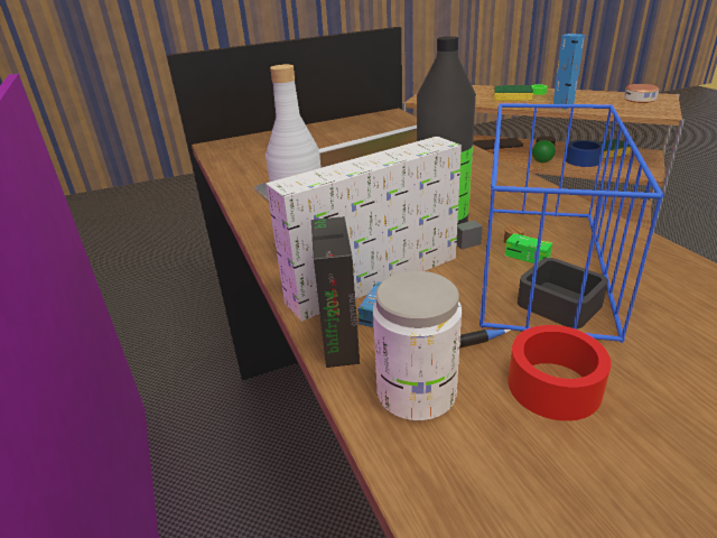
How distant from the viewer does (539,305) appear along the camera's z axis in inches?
27.23

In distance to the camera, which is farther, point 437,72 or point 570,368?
point 437,72

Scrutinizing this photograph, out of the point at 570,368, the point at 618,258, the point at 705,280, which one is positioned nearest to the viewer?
the point at 570,368

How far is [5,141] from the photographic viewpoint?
926 mm

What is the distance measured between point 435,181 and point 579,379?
13.18 inches

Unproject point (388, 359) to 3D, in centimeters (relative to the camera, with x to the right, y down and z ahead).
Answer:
(2.9, 9.0, 52.3)

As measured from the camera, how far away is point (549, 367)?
615 millimetres

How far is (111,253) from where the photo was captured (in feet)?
8.858

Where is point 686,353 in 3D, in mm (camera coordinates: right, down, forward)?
(387, 100, 621)

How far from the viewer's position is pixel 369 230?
2.333ft

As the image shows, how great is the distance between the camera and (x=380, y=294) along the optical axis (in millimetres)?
518

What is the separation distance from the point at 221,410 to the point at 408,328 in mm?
1399

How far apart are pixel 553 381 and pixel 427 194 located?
12.62 inches

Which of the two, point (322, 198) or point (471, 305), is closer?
point (322, 198)

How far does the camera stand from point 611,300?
70.7 centimetres

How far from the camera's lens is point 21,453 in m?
0.622

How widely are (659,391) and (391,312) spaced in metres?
0.321
